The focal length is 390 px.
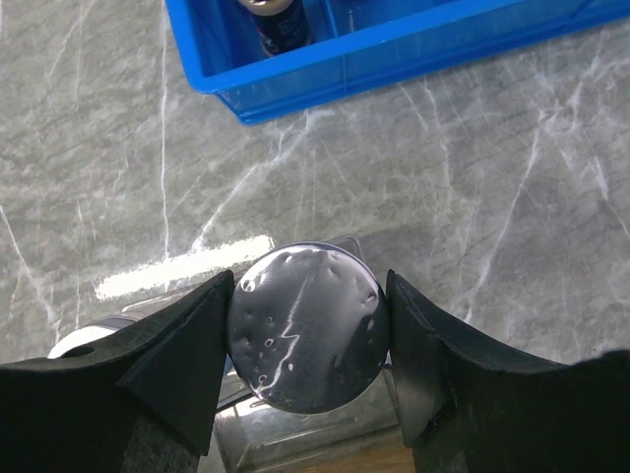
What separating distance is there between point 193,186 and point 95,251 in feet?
0.326

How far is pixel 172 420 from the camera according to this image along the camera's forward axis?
0.241 ft

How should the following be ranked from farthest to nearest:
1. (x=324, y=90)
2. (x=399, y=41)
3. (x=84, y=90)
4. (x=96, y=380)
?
(x=84, y=90) > (x=324, y=90) > (x=399, y=41) > (x=96, y=380)

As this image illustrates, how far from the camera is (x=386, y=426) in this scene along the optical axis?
102 mm

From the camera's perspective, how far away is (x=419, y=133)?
29.4 centimetres

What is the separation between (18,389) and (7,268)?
36.5 centimetres

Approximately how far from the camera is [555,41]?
0.286 m

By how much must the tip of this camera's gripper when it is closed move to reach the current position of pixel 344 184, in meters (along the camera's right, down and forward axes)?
(0.022, -0.057, 0.150)

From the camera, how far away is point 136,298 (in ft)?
1.032

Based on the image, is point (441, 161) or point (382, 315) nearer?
point (382, 315)

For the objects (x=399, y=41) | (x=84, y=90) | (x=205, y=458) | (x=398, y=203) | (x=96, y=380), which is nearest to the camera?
(x=96, y=380)

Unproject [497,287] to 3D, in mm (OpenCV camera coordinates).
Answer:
(131, 39, 289)

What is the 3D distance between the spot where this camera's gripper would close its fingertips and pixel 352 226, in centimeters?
15.4

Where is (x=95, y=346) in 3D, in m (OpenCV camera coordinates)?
(-0.046, 0.023, 0.079)

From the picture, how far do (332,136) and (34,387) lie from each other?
0.906 ft

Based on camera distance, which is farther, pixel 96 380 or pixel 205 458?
pixel 205 458

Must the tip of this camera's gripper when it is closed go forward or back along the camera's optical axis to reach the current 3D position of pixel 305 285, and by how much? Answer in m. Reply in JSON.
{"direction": "back", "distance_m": 0.022}

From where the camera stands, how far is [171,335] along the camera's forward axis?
8.9 cm

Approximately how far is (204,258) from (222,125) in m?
0.107

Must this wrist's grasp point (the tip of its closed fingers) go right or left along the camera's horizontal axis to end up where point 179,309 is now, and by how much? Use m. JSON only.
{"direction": "left", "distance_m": 0.033}

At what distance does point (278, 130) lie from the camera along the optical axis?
11.98 inches

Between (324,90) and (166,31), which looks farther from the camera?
(166,31)

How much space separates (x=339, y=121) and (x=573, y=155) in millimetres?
177

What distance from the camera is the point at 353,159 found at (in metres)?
0.299

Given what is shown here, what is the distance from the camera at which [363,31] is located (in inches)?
8.39

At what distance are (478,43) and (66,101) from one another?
32.8cm

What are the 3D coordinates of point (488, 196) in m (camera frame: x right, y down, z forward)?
(0.125, -0.029, 0.290)
